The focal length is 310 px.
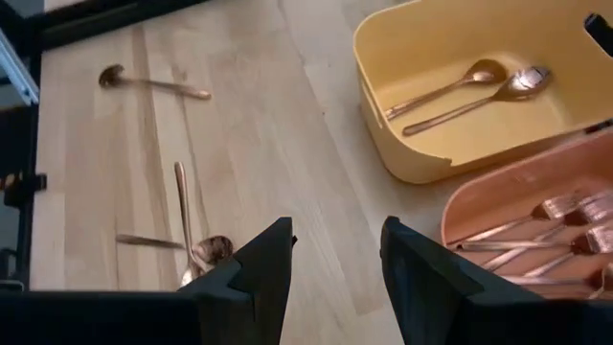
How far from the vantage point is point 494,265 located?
1.090 ft

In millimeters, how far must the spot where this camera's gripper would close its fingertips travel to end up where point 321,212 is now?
273

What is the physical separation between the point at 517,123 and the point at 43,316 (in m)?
0.479

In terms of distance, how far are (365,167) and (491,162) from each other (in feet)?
0.463

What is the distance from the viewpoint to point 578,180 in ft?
1.128

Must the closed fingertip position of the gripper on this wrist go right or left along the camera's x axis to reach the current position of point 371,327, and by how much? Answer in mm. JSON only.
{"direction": "right", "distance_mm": 56}

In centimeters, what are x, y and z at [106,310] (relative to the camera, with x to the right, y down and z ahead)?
(-2.2, 1.5, 3.4)

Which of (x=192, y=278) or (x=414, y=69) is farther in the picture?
(x=414, y=69)

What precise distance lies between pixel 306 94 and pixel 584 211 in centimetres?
36.3

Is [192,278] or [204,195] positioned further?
[204,195]

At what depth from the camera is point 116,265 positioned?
0.381 metres

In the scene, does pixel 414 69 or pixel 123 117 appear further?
pixel 123 117

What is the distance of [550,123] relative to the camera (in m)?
0.392

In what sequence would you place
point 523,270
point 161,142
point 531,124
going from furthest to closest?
point 161,142 → point 531,124 → point 523,270

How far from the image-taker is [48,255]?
39.5 cm

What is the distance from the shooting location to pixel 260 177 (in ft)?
1.337

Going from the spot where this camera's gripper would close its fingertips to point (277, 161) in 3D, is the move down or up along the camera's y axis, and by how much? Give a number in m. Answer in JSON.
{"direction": "up", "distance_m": 0.036}

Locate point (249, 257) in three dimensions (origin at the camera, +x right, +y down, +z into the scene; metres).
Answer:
(-0.014, 0.019, 0.072)

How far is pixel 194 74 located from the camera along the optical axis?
489 mm

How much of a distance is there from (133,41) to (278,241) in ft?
1.944

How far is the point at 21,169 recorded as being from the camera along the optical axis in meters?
0.450

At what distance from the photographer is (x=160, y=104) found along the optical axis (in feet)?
1.547

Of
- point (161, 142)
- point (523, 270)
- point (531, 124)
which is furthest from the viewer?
point (161, 142)

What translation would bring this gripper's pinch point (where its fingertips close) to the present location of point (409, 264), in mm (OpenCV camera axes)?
(16, 5, -29)

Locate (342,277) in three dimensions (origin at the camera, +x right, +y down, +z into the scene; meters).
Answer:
(0.039, 0.116, 0.349)

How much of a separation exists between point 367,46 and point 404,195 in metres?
0.181

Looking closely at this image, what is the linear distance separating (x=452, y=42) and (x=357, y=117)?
15.6 centimetres
